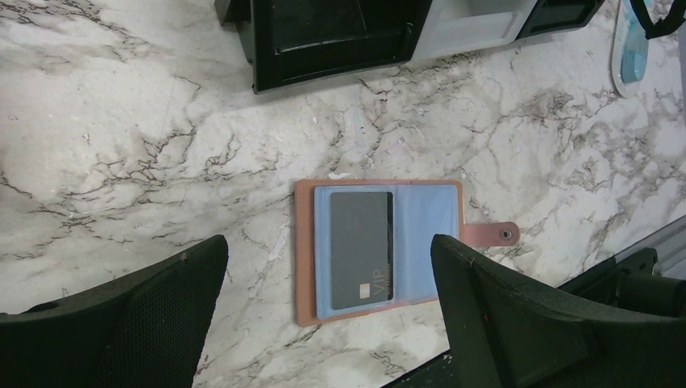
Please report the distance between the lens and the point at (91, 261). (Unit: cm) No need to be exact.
19 centimeters
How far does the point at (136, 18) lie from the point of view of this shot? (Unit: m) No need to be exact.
0.20 meters
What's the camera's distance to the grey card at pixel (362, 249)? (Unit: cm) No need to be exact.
26 centimeters
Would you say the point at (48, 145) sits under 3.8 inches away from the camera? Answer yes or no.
no
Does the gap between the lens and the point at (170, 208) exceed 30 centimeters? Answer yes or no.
no
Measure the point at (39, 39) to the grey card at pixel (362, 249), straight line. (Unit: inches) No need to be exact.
9 inches
